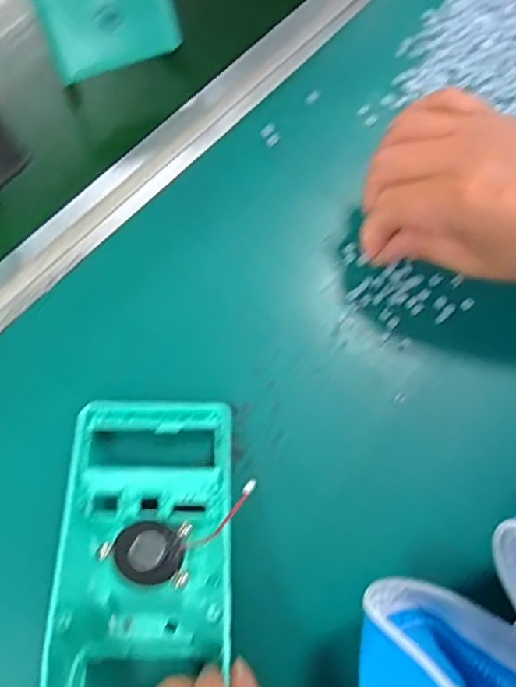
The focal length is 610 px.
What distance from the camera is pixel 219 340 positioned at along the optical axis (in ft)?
1.187

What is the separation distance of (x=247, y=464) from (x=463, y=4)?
1.112 ft

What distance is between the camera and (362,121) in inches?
16.12

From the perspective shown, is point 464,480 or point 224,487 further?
point 464,480

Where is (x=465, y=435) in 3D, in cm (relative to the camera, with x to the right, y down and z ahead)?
(11.5, 5.2, 34.3)

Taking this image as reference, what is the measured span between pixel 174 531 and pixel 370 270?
187 mm

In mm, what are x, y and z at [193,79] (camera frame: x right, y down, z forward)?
(-45, -180, 446)

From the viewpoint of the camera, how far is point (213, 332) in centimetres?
36.4

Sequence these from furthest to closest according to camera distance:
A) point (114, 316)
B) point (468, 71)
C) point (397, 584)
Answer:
1. point (468, 71)
2. point (114, 316)
3. point (397, 584)

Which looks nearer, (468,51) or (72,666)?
(72,666)

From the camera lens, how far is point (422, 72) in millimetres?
420

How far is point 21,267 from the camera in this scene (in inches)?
14.74

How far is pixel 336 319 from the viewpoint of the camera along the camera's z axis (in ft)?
1.167

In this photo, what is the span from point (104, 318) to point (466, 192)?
0.671ft

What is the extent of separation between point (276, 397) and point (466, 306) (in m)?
0.122

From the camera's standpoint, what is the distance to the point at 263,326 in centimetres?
36.2

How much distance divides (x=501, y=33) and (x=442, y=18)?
4.0cm

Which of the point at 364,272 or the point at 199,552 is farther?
the point at 364,272

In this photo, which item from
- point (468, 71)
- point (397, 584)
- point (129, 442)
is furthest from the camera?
point (468, 71)

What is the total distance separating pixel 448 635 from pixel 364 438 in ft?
0.362

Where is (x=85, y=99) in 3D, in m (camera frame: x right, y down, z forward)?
(-0.115, -0.159, 0.420)

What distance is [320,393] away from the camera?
34.8 centimetres

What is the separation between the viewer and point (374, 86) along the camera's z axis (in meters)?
0.418
